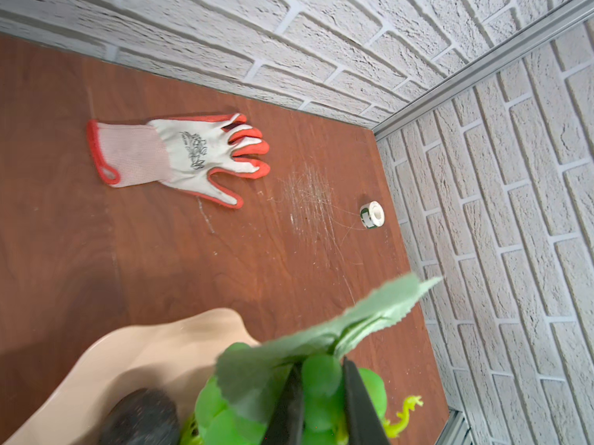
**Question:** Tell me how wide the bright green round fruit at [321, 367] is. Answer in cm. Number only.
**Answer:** 1.2

